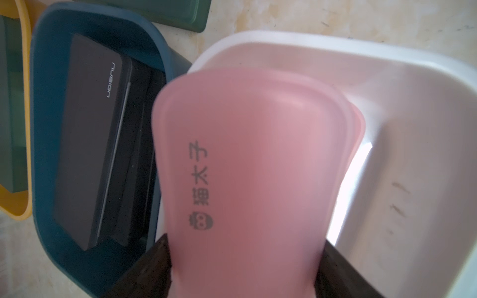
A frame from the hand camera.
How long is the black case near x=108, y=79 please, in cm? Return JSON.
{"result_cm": 18.2}
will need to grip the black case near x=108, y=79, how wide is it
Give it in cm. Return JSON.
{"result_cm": 7.1}
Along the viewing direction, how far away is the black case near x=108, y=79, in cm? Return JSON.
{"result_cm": 13.2}
